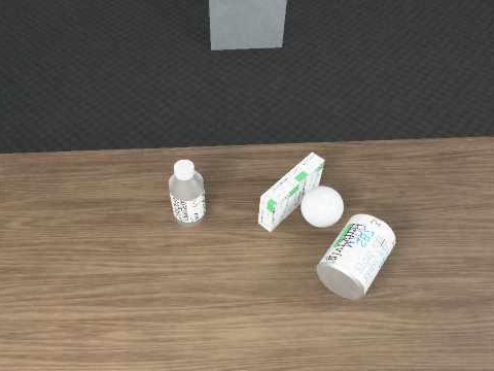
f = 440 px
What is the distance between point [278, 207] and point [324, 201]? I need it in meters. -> 0.072
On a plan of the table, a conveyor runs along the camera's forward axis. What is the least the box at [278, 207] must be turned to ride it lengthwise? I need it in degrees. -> 41
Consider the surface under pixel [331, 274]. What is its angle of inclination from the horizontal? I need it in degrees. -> 90
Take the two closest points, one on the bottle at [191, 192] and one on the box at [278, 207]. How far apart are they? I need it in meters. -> 0.090
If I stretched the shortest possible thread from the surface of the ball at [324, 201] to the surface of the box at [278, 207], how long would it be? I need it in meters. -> 0.007
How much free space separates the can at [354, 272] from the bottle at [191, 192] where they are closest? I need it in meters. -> 0.201
